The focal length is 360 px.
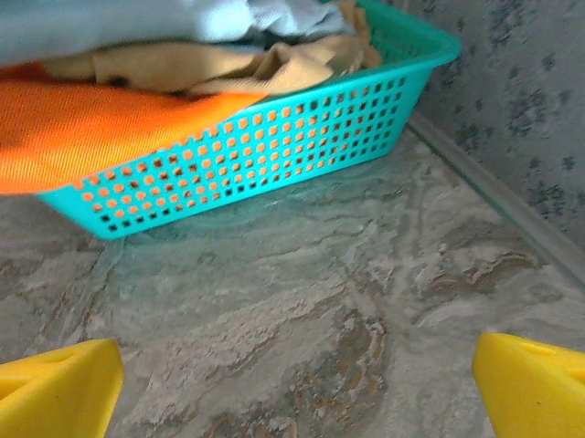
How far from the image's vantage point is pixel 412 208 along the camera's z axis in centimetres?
29.8

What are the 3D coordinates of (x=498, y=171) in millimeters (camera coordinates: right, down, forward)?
(220, -52, 381)

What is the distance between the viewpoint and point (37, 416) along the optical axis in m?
0.065

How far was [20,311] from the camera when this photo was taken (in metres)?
0.256

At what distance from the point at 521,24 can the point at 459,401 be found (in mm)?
316

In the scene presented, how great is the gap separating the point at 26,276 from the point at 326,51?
0.953 ft

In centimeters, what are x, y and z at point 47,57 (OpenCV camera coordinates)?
(-11.4, -7.5, 16.4)

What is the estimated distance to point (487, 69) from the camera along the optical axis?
359 mm

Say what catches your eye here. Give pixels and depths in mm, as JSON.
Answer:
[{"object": "basket", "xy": [275, 147], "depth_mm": 278}]

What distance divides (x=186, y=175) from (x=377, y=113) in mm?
158

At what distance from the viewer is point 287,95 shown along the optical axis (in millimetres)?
227

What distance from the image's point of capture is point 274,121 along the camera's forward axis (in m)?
0.254

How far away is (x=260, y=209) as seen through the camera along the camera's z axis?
1.022 feet

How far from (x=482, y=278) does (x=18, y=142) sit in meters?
0.284

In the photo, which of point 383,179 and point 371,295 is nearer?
point 371,295

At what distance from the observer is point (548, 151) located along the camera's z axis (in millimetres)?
319

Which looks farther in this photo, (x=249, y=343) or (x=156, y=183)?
(x=156, y=183)

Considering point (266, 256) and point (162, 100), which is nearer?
point (162, 100)
